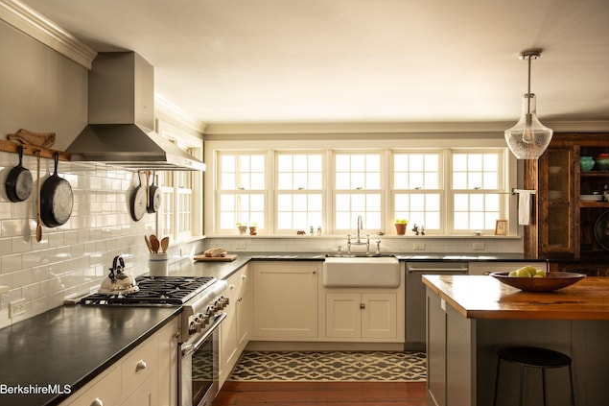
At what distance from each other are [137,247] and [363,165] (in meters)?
3.11

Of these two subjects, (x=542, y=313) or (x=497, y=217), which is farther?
(x=497, y=217)

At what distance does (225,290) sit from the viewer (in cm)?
409

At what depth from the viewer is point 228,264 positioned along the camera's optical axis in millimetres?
4817

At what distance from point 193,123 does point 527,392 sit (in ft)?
13.2

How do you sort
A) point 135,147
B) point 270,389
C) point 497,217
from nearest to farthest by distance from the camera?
point 135,147, point 270,389, point 497,217

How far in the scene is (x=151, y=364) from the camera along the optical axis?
2.39 metres

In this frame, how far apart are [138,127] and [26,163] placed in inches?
31.1

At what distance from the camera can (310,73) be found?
373 centimetres

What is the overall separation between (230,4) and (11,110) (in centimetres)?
118

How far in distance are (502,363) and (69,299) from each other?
99.6 inches

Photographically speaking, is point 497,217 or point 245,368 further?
point 497,217

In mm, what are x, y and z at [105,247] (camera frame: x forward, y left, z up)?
(3392, 1318, -291)

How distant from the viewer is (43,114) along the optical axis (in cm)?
276

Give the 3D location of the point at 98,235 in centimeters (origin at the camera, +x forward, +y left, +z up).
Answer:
(331, 133, -21)

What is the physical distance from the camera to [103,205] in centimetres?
337

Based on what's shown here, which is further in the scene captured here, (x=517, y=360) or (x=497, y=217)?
(x=497, y=217)

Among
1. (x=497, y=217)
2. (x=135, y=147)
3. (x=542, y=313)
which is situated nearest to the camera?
(x=542, y=313)

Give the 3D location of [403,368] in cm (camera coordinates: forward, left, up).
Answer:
(478, -92, -154)

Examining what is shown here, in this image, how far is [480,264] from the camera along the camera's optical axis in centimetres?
532

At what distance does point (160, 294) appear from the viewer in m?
3.05

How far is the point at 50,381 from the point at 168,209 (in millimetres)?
3240

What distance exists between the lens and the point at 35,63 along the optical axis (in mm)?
2695
